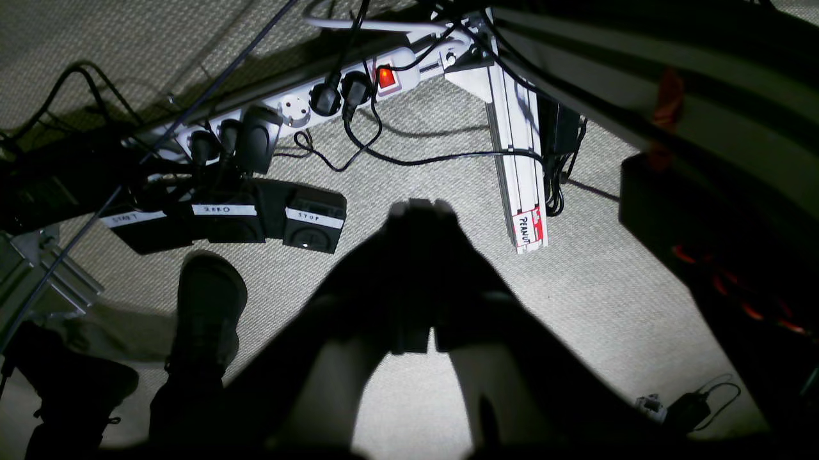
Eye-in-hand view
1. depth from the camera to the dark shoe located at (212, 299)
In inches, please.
About 24.7 in
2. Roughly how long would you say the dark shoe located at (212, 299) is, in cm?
About 21.6 cm
